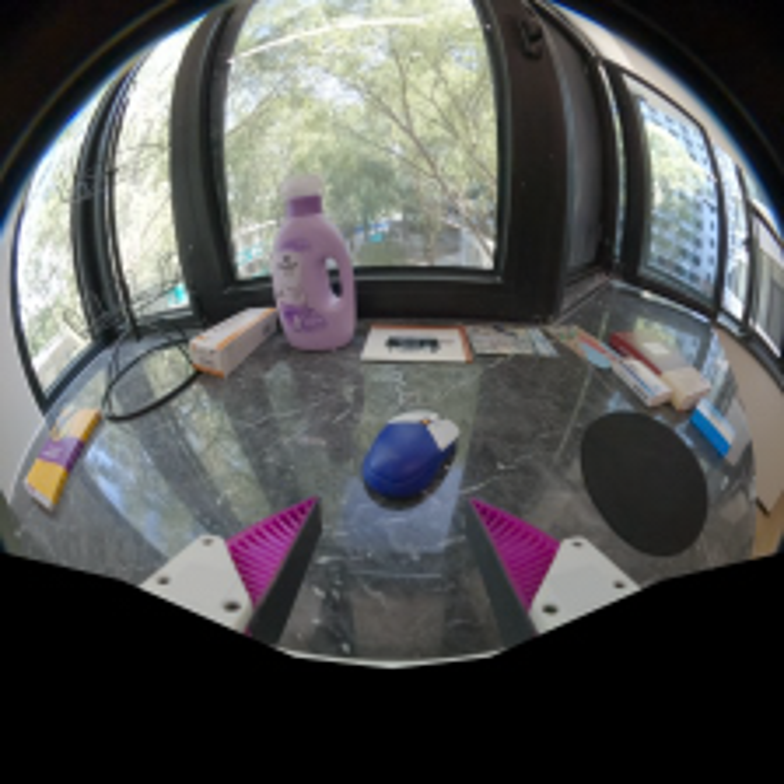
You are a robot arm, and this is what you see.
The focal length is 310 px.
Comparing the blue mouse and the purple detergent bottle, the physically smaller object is the blue mouse.
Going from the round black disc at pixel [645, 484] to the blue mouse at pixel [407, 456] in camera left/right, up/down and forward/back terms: 26.3 cm left, 4.7 cm up and 2.1 cm forward.
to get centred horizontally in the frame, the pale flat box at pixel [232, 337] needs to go right.
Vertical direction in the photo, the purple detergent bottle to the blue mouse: down.
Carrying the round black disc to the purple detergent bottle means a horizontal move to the left in the frame.
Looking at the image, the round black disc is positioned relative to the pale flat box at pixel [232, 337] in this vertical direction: down.
